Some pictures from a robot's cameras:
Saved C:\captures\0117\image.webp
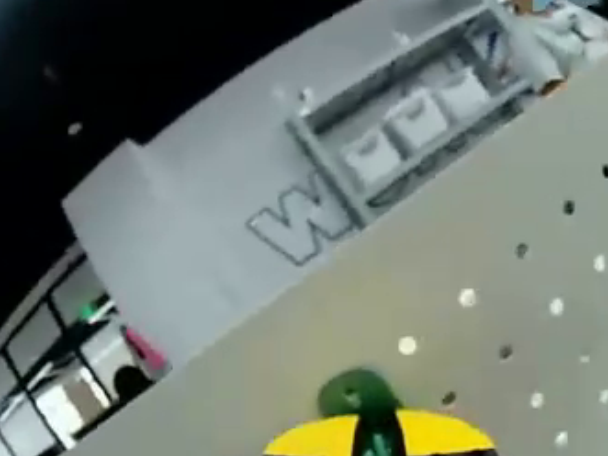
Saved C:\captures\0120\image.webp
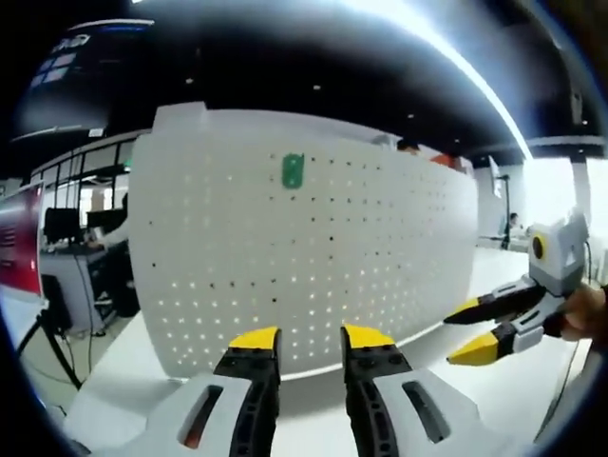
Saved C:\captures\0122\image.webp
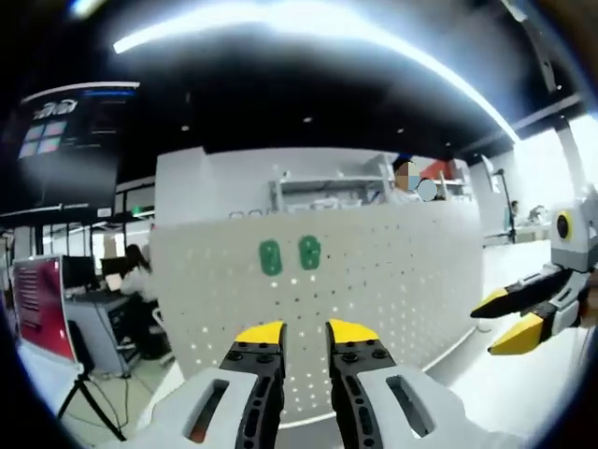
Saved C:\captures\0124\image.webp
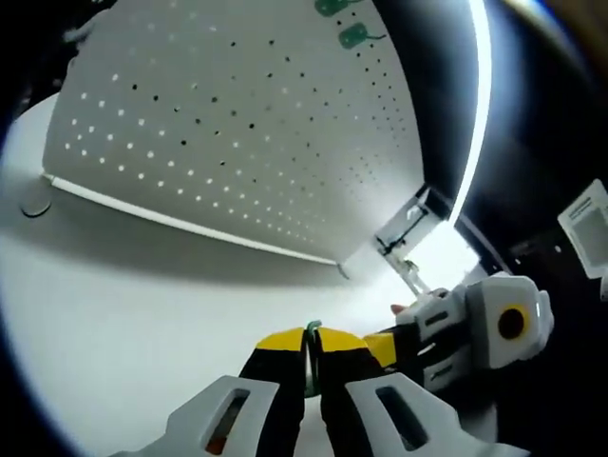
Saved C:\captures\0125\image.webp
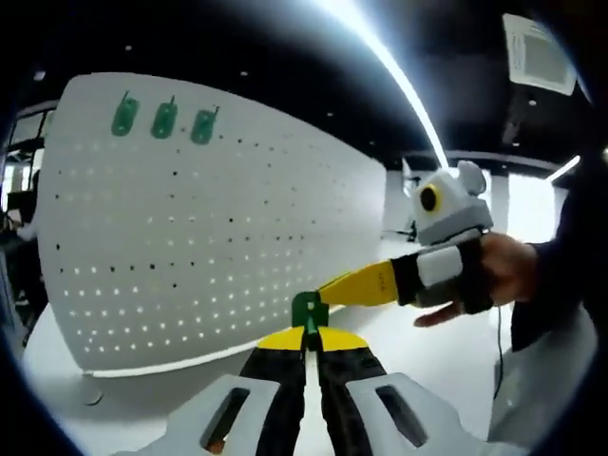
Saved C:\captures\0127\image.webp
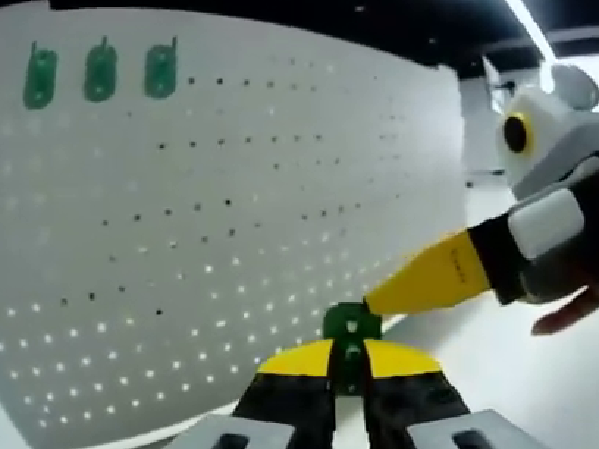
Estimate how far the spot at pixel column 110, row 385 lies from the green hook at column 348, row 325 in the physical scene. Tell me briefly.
Straight line: 224 millimeters.

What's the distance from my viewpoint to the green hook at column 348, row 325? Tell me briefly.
That's 117 millimeters.

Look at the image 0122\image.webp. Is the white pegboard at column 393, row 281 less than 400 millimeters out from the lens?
yep

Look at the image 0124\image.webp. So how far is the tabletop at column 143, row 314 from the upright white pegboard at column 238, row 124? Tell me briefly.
They're about 197 millimeters apart.

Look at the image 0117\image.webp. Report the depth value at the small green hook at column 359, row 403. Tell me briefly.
Looks like 114 millimeters.

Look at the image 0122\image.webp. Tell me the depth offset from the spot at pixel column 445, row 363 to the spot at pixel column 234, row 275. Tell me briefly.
About -53 millimeters.

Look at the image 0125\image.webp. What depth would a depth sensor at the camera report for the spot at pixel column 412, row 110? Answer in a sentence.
The spot at pixel column 412, row 110 sits about 2609 millimeters away.

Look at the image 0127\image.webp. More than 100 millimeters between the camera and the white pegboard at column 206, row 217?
yep

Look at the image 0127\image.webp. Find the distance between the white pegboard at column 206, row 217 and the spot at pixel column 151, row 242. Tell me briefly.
I'd say 50 millimeters.

